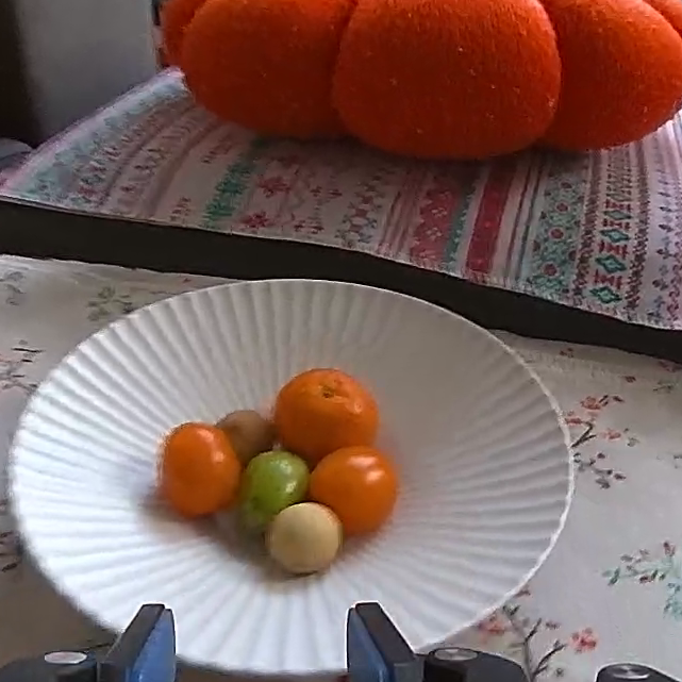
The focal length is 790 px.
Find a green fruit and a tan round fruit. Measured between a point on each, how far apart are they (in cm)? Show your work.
Green fruit: at (275, 480), depth ≈ 29.7 cm
Tan round fruit: at (304, 538), depth ≈ 27.6 cm
Difference across the image ≈ 2.2 cm
Depth difference = 29.7 - 27.6 = 2.1 cm
Total distance = √(difference across the image² + depth difference²) = √(2.2² + 2.1²) = 3.0 cm
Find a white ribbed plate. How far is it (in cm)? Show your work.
Location: (476, 437)
Edges: (10, 477), (571, 477)
Size in pixels = 571 - 10 = 561 px
Actual size ≈ 20.6 cm
Depth = focal length · actual size / size in pixels = 790 · 20.6 / 561 = 29.0 cm
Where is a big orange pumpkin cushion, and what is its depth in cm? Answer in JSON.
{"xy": [416, 44], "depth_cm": 35.9}
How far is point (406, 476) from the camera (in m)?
0.317
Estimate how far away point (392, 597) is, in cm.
25.9
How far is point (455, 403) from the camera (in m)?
0.327
